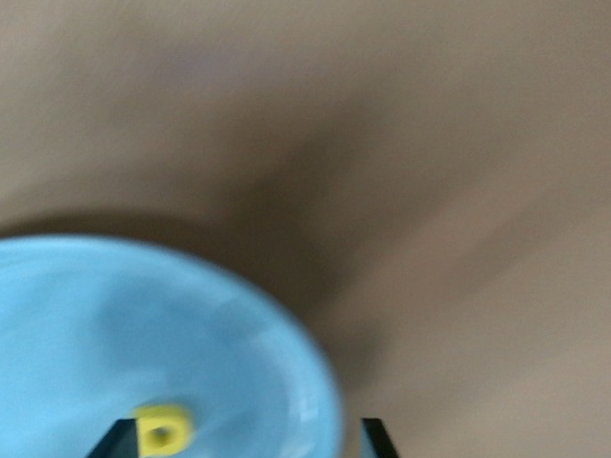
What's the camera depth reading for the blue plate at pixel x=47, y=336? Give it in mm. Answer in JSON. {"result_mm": 169}
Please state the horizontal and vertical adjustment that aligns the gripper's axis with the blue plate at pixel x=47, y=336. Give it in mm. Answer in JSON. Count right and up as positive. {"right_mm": -80, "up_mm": 35}
